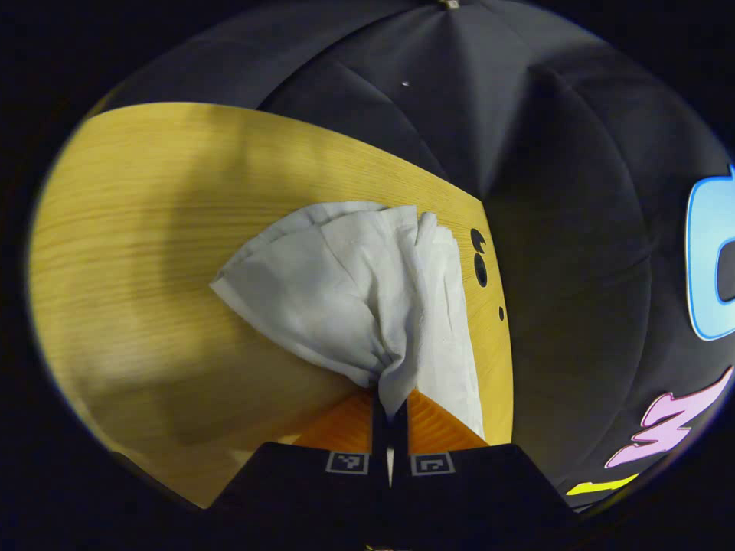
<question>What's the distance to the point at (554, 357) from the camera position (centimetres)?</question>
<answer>35.4 cm</answer>
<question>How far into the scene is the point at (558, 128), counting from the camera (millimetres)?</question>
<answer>250 mm</answer>
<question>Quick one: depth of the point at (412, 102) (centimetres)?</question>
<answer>35.7 cm</answer>
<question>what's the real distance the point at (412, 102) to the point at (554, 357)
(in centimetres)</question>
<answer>64.1 cm</answer>
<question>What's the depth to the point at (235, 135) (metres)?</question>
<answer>0.096 m</answer>
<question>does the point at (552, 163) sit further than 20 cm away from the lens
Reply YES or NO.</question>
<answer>YES</answer>
